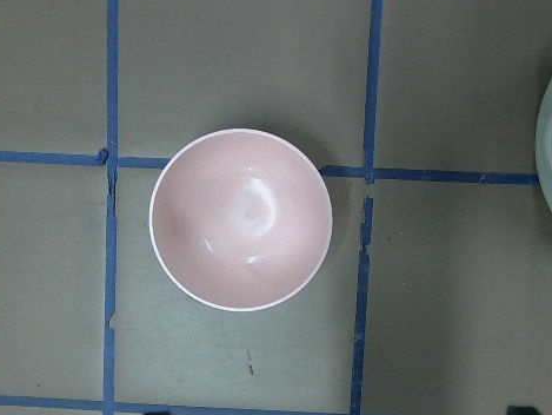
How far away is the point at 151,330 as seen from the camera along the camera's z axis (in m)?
0.53

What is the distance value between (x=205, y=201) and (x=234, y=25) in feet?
0.53

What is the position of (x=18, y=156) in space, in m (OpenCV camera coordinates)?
(-0.242, -0.048, 0.522)

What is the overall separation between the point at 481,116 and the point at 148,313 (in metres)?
0.36

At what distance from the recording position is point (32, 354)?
0.54 m

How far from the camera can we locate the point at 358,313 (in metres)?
0.51

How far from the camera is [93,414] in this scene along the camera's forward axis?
1.759 feet

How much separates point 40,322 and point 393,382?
1.137ft

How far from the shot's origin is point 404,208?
50.4cm

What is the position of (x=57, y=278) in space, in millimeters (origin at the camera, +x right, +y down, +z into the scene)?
(-210, 69, 528)

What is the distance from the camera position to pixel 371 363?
517 millimetres

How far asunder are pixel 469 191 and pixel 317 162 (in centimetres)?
14.3

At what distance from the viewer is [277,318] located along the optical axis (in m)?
0.52

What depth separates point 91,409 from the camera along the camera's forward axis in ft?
1.76

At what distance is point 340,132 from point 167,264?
7.71 inches

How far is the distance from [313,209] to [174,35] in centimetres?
20.5

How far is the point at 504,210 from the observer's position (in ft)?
1.64

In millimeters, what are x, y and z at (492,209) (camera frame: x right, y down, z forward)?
(201, 2, 500)
